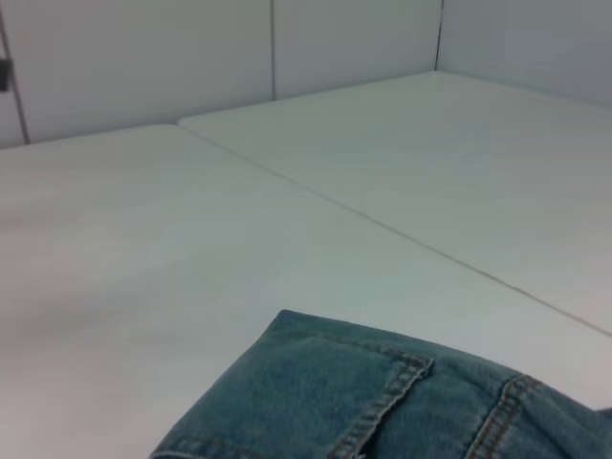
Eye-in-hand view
<question>what is distance between the spot at [280, 288] and the spot at [166, 137]
[a] 199.3cm
[b] 42.8cm
[c] 92.4cm
[d] 19.9cm</question>
<answer>b</answer>
<question>Length of the straight line joining the spot at [375, 78] and the spot at [361, 139]?
[a] 10.4cm
[b] 19.1cm
[c] 34.8cm</question>
<answer>c</answer>
<question>Compared with the spot at [375, 78], is the spot at [280, 288] farther from the camera?
[a] No
[b] Yes</question>
<answer>a</answer>
<question>Could you work out the distance between the spot at [535, 368] and the spot at [321, 60]?
[a] 118.2cm
[b] 75.7cm</question>
<answer>b</answer>
